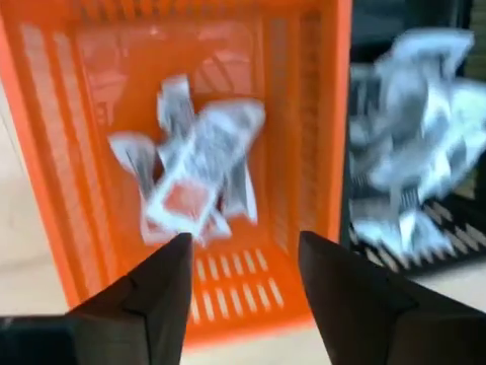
<question>What would it take, sideways and vertically, for the arm to point at the orange bin at pixel (165, 132)?</question>
<answer>The move is 3.3 centimeters to the left and 2.6 centimeters up.</answer>
<question>How much reach is still needed along the approach axis to get level with the orange bin at pixel (165, 132)?</question>
<answer>5.8 centimeters or so.</answer>
